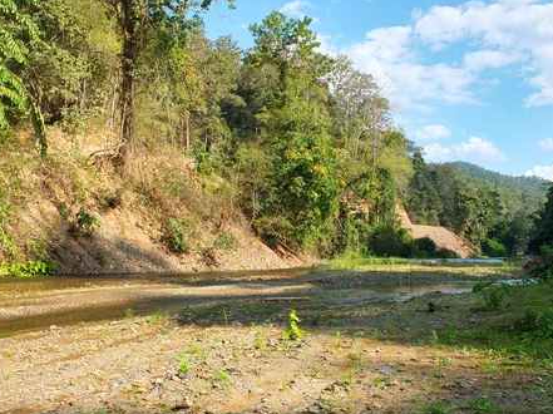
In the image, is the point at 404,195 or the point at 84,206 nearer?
the point at 84,206

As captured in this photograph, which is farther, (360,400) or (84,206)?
(84,206)

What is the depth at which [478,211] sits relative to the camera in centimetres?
7755

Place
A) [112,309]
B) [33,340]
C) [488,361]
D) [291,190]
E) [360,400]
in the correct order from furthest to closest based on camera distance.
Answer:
[291,190], [112,309], [33,340], [488,361], [360,400]

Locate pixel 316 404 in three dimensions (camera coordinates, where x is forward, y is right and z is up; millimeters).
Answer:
(4431, 386, -1899)

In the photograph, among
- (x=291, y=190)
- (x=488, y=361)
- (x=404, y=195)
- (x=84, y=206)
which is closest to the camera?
(x=488, y=361)

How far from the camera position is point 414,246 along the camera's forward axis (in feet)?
163

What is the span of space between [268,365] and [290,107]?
32.5m

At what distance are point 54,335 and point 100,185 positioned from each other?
17536mm

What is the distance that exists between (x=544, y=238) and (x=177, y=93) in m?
47.1

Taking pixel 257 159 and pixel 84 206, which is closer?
pixel 84 206

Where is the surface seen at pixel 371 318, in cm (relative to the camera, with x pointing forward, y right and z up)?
(950, 195, -228)

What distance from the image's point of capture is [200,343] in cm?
712

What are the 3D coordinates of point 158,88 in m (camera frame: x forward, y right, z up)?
(27.68, -6.95, 6.98)

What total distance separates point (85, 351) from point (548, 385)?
19.3ft

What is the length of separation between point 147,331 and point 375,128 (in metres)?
50.3

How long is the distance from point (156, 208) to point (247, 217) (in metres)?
7.69

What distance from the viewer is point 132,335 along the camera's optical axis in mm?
7885

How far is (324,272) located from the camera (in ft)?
76.1

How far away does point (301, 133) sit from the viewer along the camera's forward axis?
33.4m

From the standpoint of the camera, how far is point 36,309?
10652 millimetres

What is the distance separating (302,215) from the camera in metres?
32.7

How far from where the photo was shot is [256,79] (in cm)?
4878
